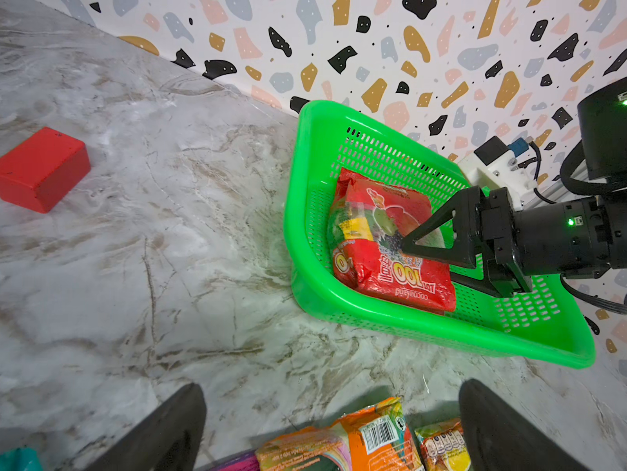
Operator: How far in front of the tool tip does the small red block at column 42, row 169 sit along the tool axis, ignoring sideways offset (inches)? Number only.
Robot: 5.3
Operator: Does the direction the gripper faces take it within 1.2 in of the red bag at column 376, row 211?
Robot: No.
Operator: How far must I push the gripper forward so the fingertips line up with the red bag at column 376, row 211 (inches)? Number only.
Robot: 8.5
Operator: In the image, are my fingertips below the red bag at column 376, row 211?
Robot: Yes.
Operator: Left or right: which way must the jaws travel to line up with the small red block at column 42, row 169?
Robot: left
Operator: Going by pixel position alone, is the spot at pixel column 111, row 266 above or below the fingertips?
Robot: Above.
